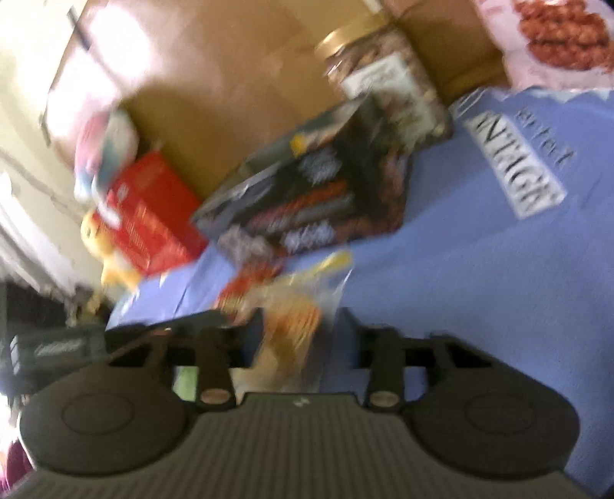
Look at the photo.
- How far off is the orange-yellow packet located at [292, 323] from the red carton located at [154, 215], in m? Leave out the unit.
= 0.366
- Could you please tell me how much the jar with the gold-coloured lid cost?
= Sorry, the photo can't tell me.
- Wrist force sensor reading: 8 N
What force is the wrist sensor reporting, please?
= The wrist sensor is reporting a force of 8 N.
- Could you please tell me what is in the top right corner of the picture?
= It is a pinkish, partly clear bag with reddish-brown, nut-like pieces shown on it.
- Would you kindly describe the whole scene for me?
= A black gripper reaches in from the bottom of a tilted, slightly blurry view of a blue surface with lettering on it. Beyond it are some small packets, a dark open box, a jar, a red box and a few colourful items. Brown cardboard can be seen in the background.
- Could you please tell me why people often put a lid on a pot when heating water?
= A lid keeps heat and steam in, so the water boils sooner.
